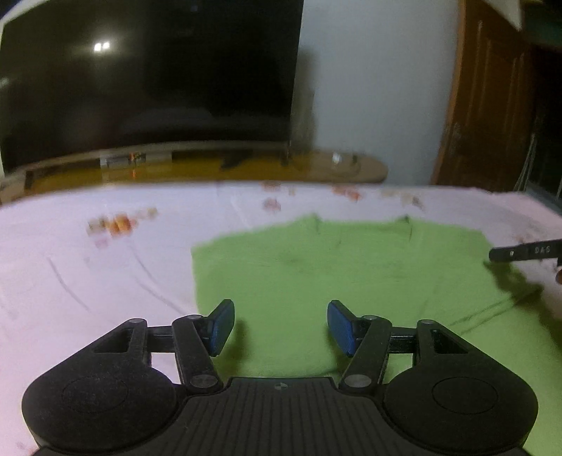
1. Depth check: is the surface at [283, 33] in front of the surface at [480, 93] from the camera's point of view?
Yes.
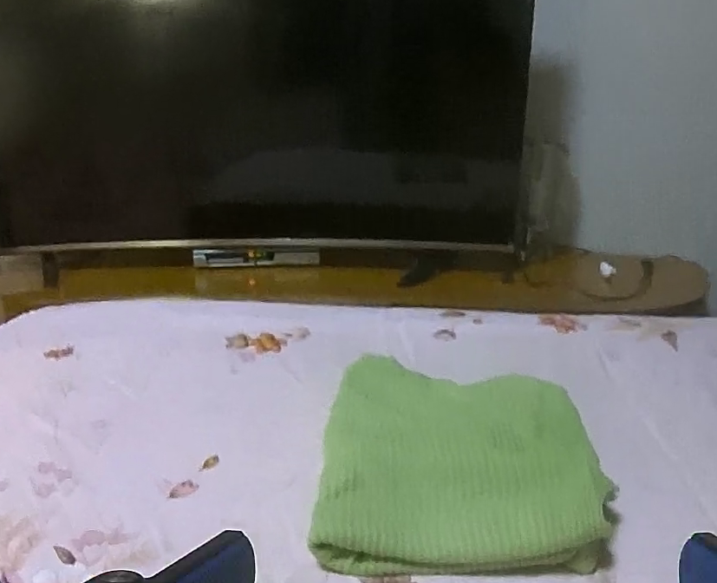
2. Depth check: is the surface at [694, 581] in front of the surface at [299, 57] from the camera's point of view?
Yes.
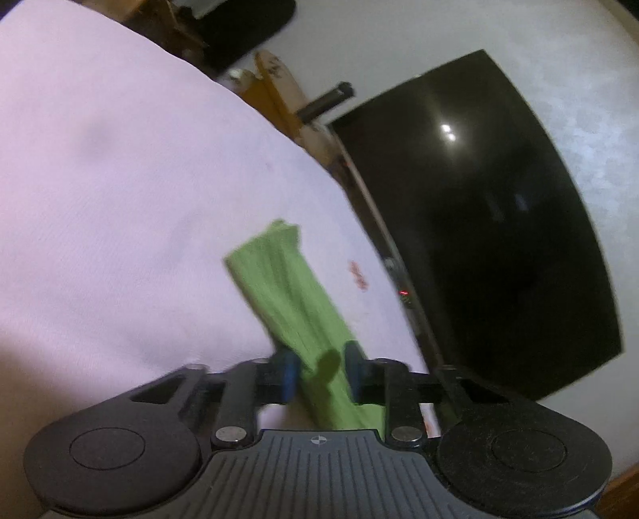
3. Depth check: is the surface at [433, 163] in front of the surface at [390, 386] from the camera's point of view?
No.
